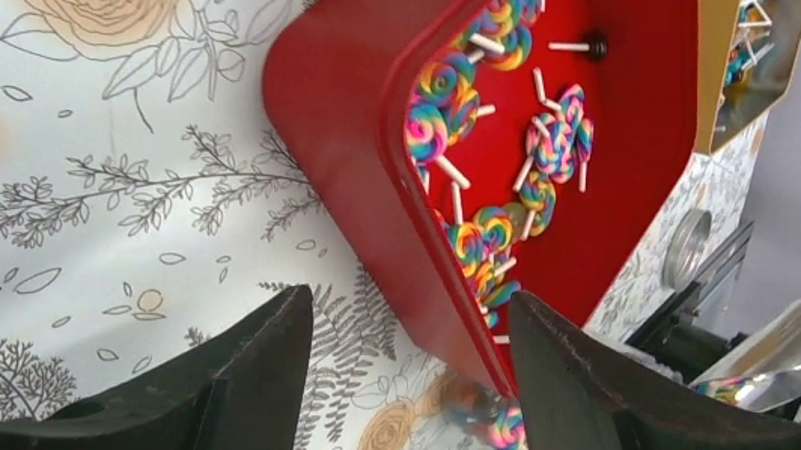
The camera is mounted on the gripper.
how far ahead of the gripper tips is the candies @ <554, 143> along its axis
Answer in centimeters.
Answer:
About 14.3cm, forward only.
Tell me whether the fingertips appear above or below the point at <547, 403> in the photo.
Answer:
The fingertips appear above the point at <547, 403> in the photo.
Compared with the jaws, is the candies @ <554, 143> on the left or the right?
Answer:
It's right for the candies @ <554, 143>.
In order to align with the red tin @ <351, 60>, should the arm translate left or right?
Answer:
Left, judging by the image.
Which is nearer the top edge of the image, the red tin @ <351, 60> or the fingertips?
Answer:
The red tin @ <351, 60> is closer to the top edge than the fingertips.
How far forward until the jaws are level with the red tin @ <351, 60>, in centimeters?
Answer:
Around 5.3cm to go.
